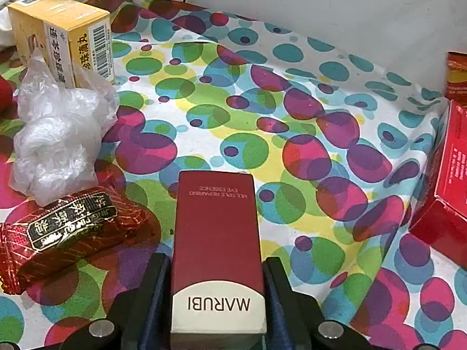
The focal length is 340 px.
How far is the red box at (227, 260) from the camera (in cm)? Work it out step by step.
Actual size ≈ 2.7 cm
Edges: (173, 260), (260, 261)
Size in the image = √((260 - 173)² + (261 - 260)²) = 87 px
Depth = focal length · actual size / size in the image = 340 · 2.7 / 87 = 10.6 cm
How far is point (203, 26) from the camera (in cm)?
25.8
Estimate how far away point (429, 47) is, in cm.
22.8
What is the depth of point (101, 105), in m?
0.149
